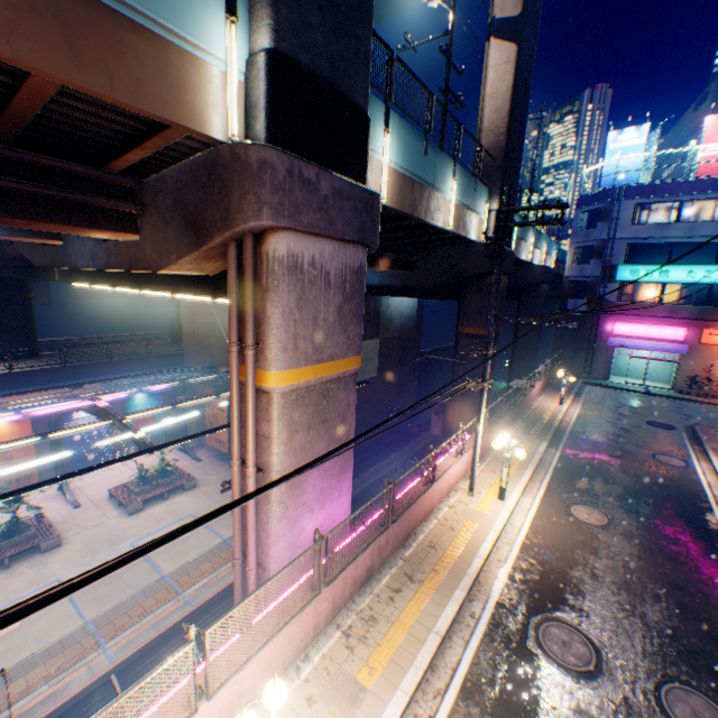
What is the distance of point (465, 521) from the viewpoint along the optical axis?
11055mm

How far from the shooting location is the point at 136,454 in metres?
13.1

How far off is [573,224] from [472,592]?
113 ft

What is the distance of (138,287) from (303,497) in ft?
30.0

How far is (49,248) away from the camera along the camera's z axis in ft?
41.5

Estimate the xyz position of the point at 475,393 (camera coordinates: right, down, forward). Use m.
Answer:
(6.23, 1.84, 19.27)

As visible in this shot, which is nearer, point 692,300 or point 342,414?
point 342,414

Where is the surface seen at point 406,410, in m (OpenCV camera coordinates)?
(0.46, 0.49, 3.44)

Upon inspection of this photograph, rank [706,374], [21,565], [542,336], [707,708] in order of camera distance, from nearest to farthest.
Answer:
[707,708]
[21,565]
[706,374]
[542,336]

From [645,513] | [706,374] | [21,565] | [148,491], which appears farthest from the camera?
[706,374]

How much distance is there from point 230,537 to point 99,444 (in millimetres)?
12712

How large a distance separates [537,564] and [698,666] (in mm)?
3244

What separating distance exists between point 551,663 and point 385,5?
30382 millimetres

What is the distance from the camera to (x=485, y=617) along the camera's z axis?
805 cm

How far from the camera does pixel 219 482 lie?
916 inches

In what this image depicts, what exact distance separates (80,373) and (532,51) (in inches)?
1220

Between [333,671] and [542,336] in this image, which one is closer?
[333,671]

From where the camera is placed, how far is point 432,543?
10.0 metres

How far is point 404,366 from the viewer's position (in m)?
32.3

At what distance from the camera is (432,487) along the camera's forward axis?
11125 millimetres

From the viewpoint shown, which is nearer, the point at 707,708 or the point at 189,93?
the point at 189,93

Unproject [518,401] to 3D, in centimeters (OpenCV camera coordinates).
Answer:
(889, 234, 1997)

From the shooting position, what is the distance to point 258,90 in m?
6.38
